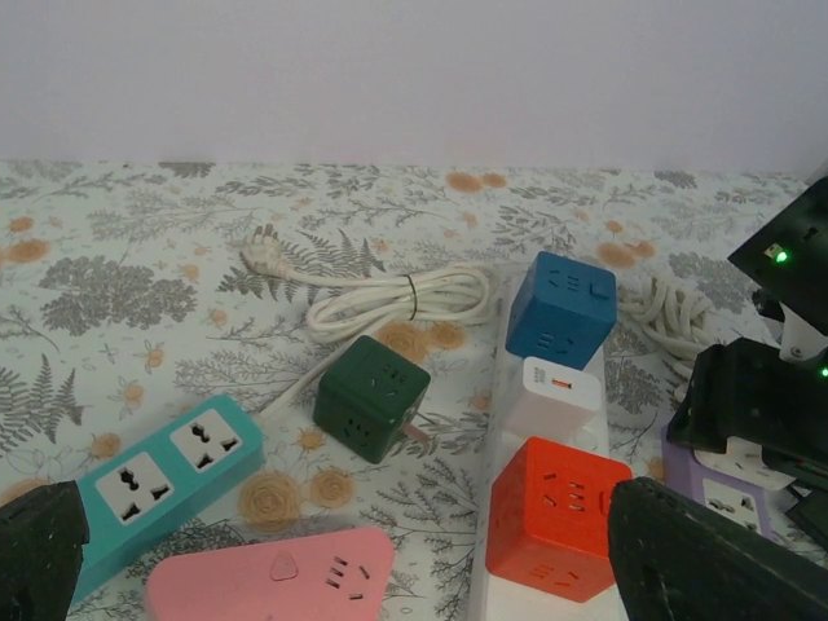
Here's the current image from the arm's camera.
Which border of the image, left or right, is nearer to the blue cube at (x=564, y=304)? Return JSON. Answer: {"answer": "right"}
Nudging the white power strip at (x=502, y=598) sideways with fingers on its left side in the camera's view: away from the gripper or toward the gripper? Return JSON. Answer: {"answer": "away from the gripper"}
